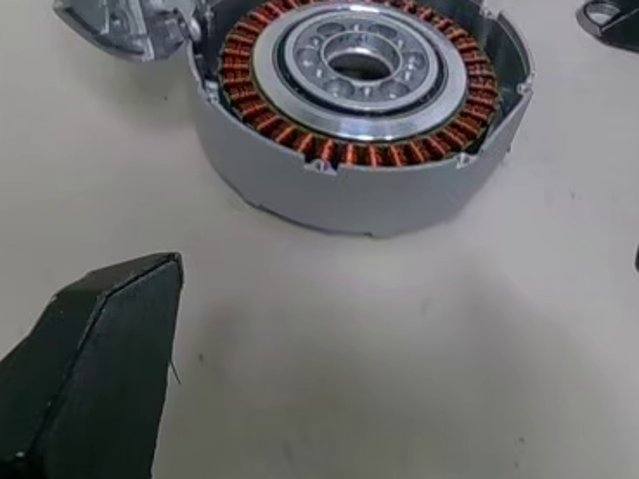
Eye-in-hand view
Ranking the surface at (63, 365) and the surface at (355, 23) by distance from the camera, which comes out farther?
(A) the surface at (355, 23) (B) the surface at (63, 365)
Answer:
A
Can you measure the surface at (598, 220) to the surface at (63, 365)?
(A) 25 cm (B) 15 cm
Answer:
B
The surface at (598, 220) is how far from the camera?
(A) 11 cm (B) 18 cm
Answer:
B
